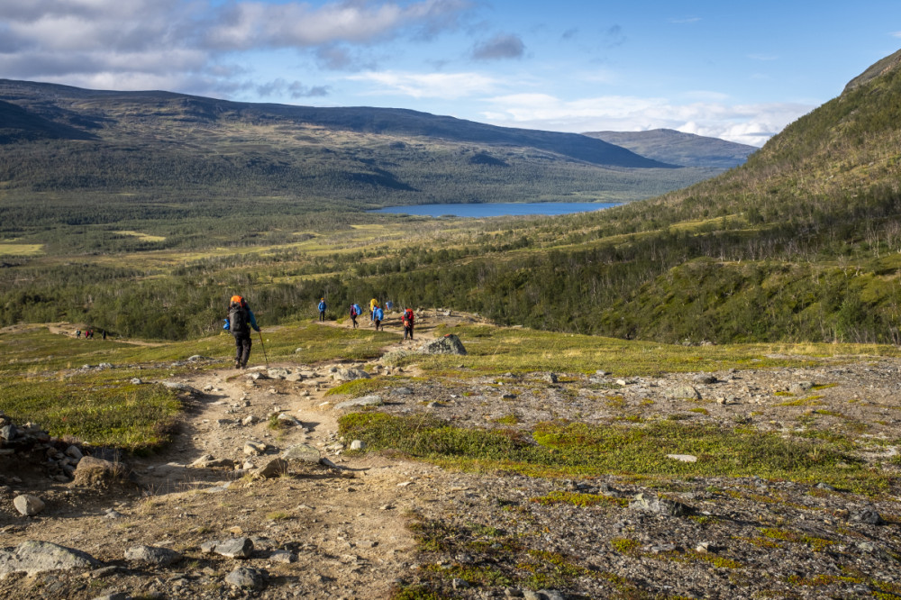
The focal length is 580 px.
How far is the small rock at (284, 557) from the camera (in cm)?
733.6
